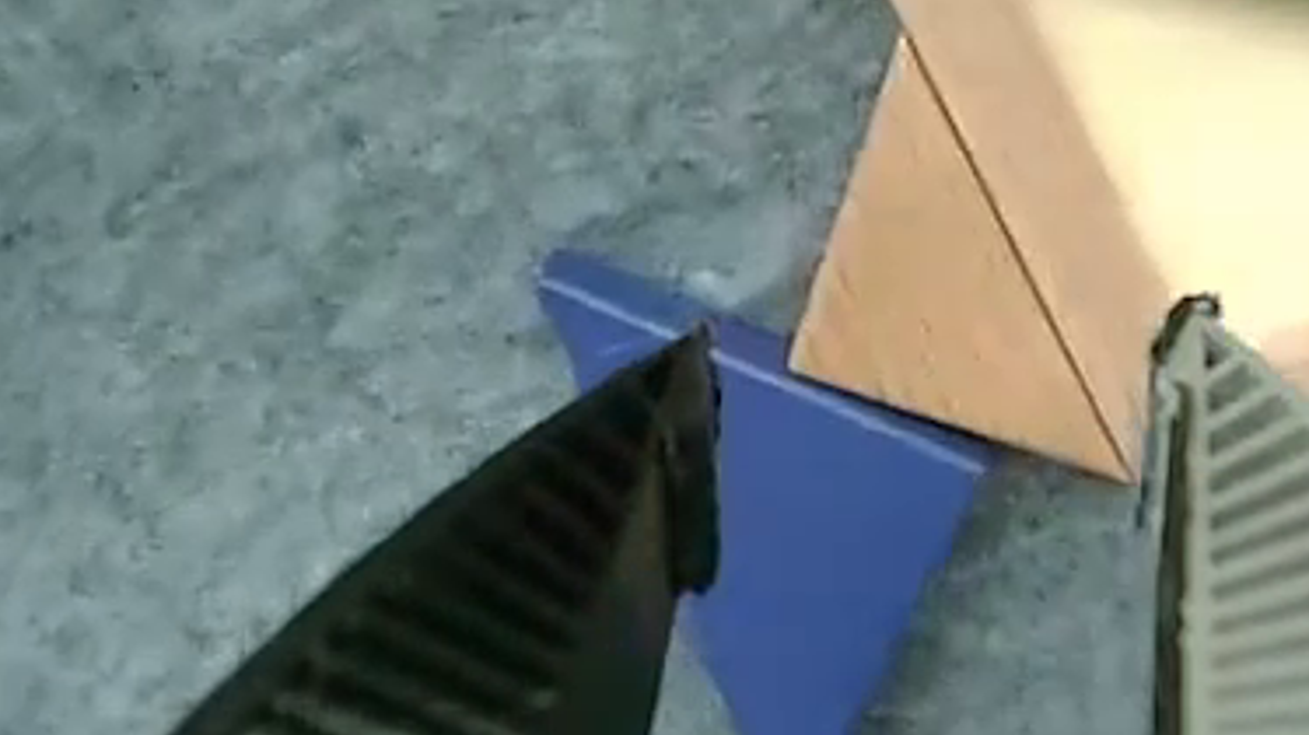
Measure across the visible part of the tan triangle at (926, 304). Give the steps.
Real size ≈ 2.3 cm
Endpoints: (799, 371), (1017, 258)
Apparent size = √((1017 - 799)² + (371 - 258)²) = 246 px
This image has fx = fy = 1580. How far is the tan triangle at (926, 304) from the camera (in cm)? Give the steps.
Depth = focal length · real size / apparent size = 1580 · 2.3 / 246 = 14.8 cm
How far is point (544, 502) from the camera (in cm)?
10.5
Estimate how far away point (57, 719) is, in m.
0.180
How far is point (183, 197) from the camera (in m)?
0.163
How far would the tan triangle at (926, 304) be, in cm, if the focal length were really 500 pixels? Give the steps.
Depth = focal length · real size / apparent size = 500 · 2.3 / 246 = 4.7 cm
